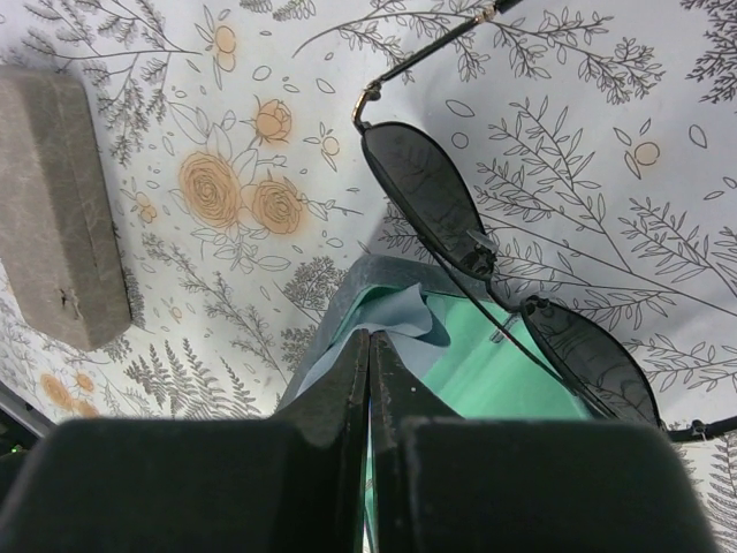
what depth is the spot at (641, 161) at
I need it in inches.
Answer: 5.8 in
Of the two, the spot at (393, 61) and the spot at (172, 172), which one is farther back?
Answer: The spot at (172, 172)
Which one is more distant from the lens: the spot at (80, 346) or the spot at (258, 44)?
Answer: The spot at (80, 346)
